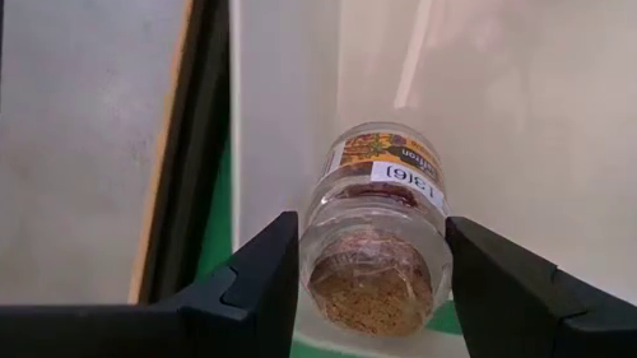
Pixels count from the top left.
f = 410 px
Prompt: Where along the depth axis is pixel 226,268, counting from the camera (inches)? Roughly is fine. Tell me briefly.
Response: From the lens, pixel 226,268 is about 3 in away.

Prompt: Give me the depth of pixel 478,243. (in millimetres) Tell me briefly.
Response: Along the camera's viewing axis, pixel 478,243 is 86 mm out.

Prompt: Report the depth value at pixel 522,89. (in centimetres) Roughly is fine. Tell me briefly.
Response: The distance from the camera to pixel 522,89 is 15 cm.

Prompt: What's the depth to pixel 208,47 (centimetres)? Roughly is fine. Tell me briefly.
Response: The camera is separated from pixel 208,47 by 17 cm.

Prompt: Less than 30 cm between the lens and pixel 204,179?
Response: Yes.

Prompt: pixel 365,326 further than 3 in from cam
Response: Yes.

